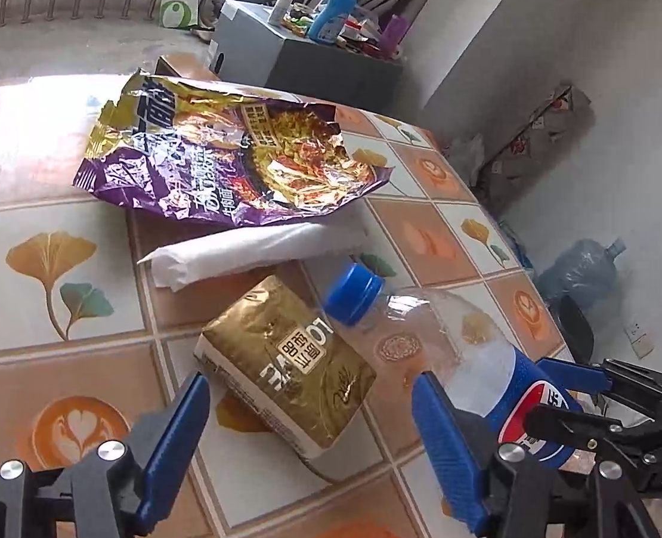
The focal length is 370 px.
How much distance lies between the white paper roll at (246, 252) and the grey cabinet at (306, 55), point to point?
about 35.7 inches
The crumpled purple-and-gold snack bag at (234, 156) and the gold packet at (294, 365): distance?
about 6.9 inches
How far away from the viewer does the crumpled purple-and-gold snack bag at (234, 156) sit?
about 10.2 inches
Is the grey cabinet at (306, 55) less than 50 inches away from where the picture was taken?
yes
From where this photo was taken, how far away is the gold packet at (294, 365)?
about 5.9 inches
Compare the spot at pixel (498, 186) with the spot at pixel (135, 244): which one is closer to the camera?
the spot at pixel (135, 244)
